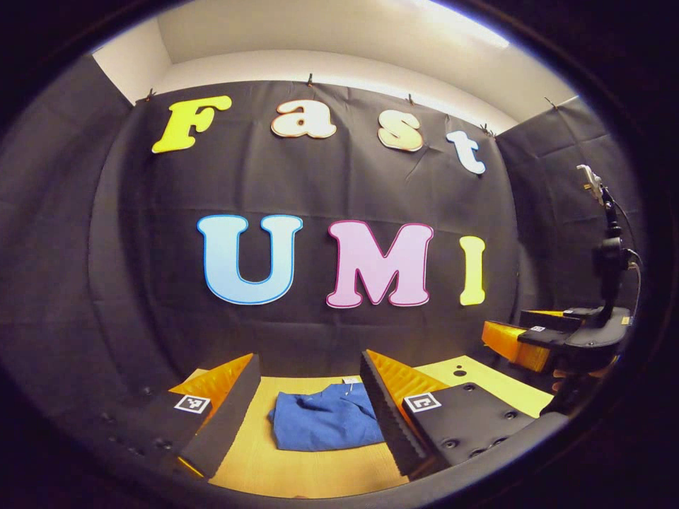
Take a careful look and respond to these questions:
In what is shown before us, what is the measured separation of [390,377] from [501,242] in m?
0.82

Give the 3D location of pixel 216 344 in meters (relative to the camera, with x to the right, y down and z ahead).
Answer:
(-0.391, 0.334, 0.598)

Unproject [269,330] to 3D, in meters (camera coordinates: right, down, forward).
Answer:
(-0.205, 0.258, 0.613)

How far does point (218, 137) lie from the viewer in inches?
23.08

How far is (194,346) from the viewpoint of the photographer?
1.936ft

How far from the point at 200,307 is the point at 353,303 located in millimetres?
473

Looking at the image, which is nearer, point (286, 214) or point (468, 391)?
point (468, 391)

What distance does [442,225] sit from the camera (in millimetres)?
658

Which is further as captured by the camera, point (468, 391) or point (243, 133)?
point (243, 133)

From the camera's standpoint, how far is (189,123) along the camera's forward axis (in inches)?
22.09

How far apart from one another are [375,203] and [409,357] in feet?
1.85

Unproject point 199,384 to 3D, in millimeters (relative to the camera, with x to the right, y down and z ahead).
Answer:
(-64, 72, 75)

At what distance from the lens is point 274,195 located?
61.1 cm

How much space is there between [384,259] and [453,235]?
0.847ft

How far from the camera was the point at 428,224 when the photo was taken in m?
0.65

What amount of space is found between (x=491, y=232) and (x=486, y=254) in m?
0.09

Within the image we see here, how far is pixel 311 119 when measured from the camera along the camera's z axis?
62.5 cm

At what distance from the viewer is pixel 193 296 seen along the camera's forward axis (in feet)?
1.92

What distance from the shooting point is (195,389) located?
0.232 ft

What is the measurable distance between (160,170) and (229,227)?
1.328ft
